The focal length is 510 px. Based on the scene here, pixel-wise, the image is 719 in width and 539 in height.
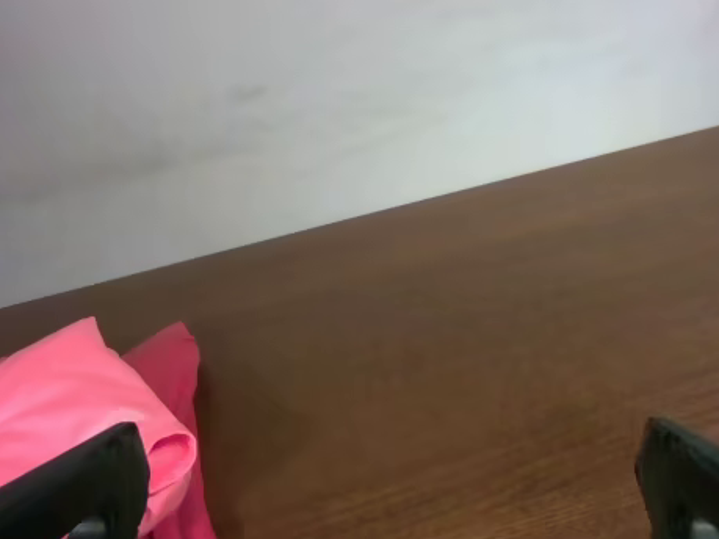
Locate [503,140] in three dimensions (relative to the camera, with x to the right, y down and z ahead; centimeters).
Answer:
(17.6, -15.7, 60.6)

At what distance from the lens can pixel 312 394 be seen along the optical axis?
374 mm

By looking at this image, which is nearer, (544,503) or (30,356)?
(544,503)

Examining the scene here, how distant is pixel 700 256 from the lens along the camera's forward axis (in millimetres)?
404

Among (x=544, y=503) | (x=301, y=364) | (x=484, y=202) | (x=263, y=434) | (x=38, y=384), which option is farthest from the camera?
(x=484, y=202)

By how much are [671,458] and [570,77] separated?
59.5 cm

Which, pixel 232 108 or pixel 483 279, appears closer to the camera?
pixel 483 279

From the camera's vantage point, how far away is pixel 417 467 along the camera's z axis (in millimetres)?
296

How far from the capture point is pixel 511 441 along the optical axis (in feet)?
0.970

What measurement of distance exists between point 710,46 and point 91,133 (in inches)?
28.31

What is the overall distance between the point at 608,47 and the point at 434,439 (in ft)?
1.665

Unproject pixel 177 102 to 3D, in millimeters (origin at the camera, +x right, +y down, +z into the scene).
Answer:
(-192, -178, 554)

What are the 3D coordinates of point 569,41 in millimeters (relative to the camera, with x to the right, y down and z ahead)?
(240, -261, 561)

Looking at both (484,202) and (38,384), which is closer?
(38,384)

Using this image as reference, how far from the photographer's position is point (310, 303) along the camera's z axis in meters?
0.484

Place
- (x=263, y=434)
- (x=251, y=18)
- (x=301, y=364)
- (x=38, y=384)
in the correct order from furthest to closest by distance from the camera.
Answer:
1. (x=251, y=18)
2. (x=301, y=364)
3. (x=263, y=434)
4. (x=38, y=384)

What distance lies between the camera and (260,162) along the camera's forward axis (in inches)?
23.28

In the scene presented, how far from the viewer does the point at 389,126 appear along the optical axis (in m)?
0.587

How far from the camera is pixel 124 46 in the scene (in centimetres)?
52.5

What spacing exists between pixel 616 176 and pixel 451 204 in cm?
19.3

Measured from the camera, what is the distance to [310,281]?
1.707ft

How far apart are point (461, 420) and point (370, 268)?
8.85 inches

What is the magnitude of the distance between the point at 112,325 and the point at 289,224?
221 millimetres
